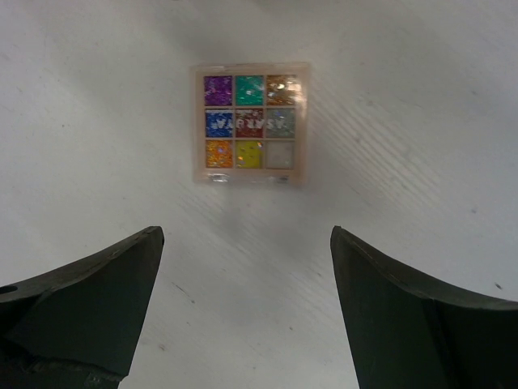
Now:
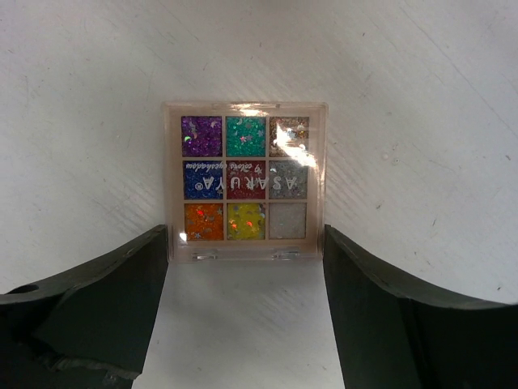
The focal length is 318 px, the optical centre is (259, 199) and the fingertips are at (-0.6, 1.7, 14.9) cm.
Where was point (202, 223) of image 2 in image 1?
[218, 155]
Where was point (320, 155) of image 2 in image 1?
[304, 103]
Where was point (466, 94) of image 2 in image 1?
[431, 41]
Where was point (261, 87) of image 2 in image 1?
[260, 53]
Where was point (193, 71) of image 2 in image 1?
[212, 46]
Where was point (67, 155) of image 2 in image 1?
[131, 112]
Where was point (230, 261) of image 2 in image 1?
[238, 184]
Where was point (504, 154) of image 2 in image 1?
[470, 90]
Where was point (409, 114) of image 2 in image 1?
[380, 63]
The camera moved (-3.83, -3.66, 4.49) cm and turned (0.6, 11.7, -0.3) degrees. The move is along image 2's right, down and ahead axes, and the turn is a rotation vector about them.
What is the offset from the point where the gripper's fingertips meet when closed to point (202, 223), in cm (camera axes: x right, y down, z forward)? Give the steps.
Match in image 1: (218, 155)
Lens distortion: small
Corrected for the turn = (218, 155) rotated by (-0.6, -11.7, 0.3) degrees = (150, 156)
Disparity in y = 156 - 223 = -67 px
Pixels from centre = 156 - 199 = -43 px
Depth = (focal length * move down - pixels from centre * move ahead) / disparity = (318 * (-3.66) - (-43) * 4.49) / (-67) = (-1163.88 - (-193.07)) / (-67) = -970.81 / (-67) = 14.5 cm
Right of the camera = (x - centre x) * depth / focal length = (202 - 259) * 14.5 / 318 = -2.6 cm
Down from the camera = (y - centre y) * depth / focal length = (223 - 199) * 14.5 / 318 = 1.1 cm
From the fingertips = (right, down, depth) - fingertips = (-2.6, 1.1, 14.5) - (-0.6, 1.7, 14.9) = (-2.0, -0.6, -0.4) cm
Is that point where the fingertips would close? yes
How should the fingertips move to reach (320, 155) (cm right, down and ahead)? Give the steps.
Match in image 1: (304, 103)
Lens distortion: small
Corrected for the turn = (304, 103) rotated by (-0.6, -11.7, 0.3) degrees = (239, 107)
Disparity in x = 239 - 320 = -81 px
Pixels from centre = 239 - 259 = -20 px
Depth = (focal length * move right - pixels from centre * move ahead) / disparity = (318 * (-3.83) - (-20) * 4.49) / (-81) = (-1217.94 - (-89.8)) / (-81) = -1128.14 / (-81) = 13.9 cm
Right of the camera = (x - centre x) * depth / focal length = (320 - 259) * 13.9 / 318 = 2.7 cm
Down from the camera = (y - centre y) * depth / focal length = (155 - 199) * 13.9 / 318 = -1.9 cm
From the fingertips = (right, down, depth) - fingertips = (2.7, -1.9, 13.9) - (-0.6, 1.7, 14.9) = (3.3, -3.6, -1.0) cm
Is that point where the fingertips would close? no
